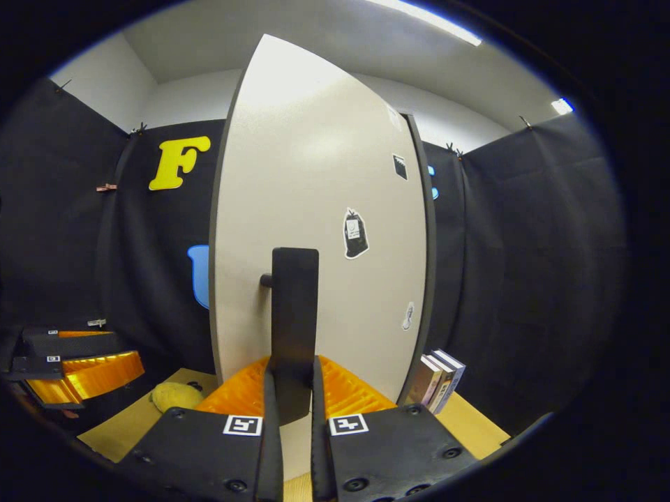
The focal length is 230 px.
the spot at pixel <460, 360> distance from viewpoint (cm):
89.3
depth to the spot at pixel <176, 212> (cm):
64.9
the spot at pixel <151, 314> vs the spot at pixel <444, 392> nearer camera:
spot at pixel <444, 392>
